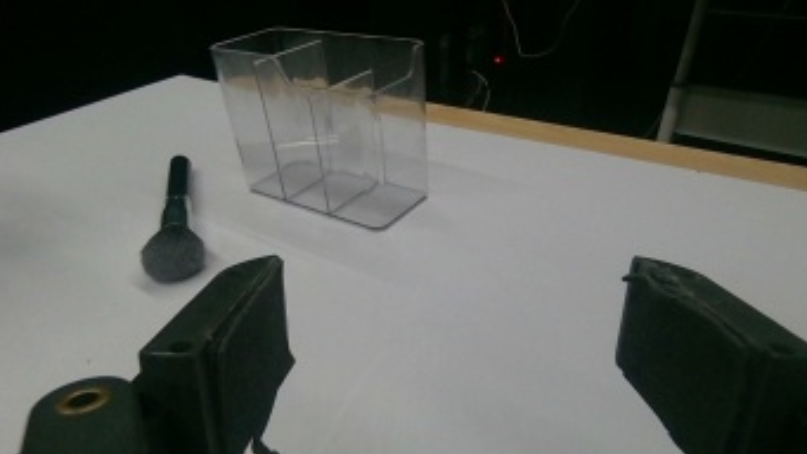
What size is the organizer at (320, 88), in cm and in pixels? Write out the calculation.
True size ≈ 12.0 cm
Edges: (316, 32), (323, 212)
Size in the image = √((323 − 316)² + (212 − 32)²) = 180 px
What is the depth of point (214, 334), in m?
0.072
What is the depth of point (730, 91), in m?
1.378
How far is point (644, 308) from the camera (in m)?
0.090
